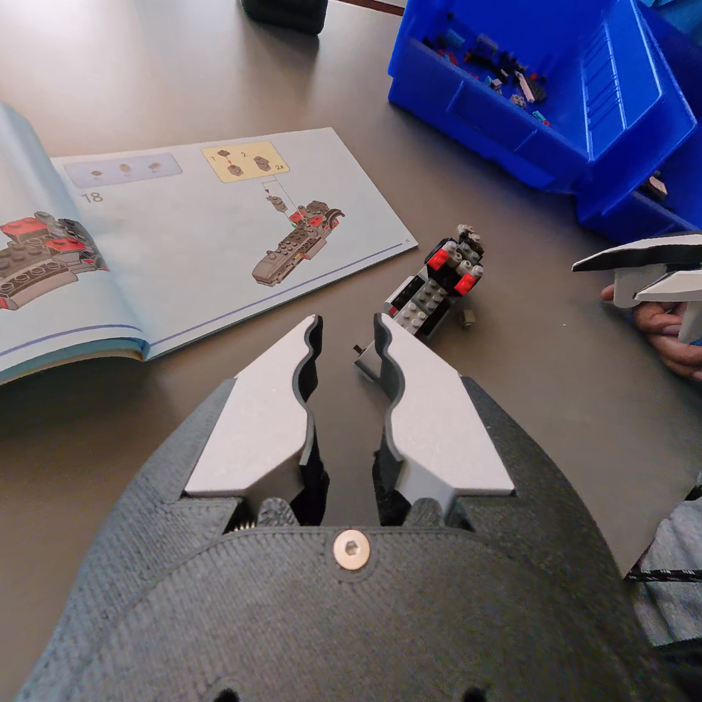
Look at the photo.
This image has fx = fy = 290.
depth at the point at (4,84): 16.8 centimetres
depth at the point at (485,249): 25.8 centimetres
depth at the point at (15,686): 9.7 centimetres
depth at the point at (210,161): 19.4 centimetres
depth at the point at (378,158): 25.4 centimetres
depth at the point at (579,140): 29.1 centimetres
